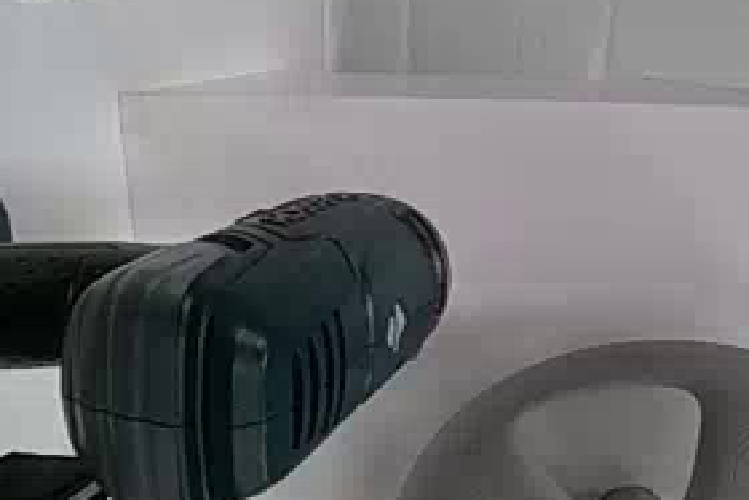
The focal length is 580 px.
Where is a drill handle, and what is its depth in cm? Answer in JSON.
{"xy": [25, 306], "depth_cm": 12.5}
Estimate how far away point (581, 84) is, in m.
0.448
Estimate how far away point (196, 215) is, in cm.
32.0
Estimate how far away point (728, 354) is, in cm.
25.3
